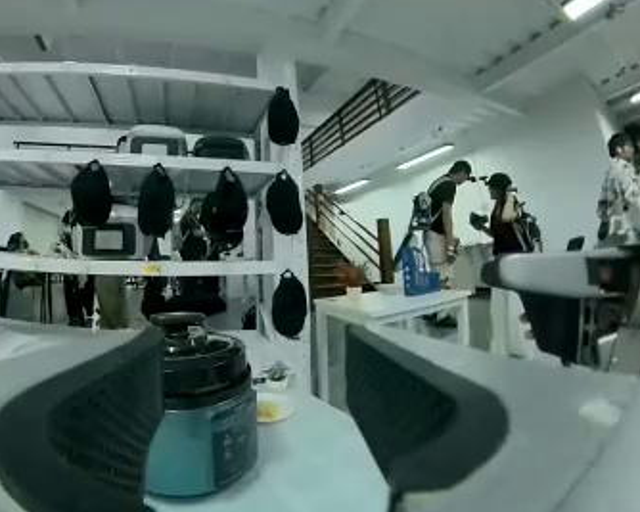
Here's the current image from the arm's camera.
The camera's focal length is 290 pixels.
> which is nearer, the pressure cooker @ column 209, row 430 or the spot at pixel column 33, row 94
the pressure cooker @ column 209, row 430
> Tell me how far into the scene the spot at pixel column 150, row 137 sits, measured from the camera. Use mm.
1116 mm
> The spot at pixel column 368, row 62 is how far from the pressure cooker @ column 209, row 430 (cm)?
272 cm
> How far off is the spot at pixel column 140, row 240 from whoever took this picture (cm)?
111 cm
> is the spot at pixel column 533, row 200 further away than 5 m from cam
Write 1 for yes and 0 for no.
0
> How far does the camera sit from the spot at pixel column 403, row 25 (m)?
2.03 m
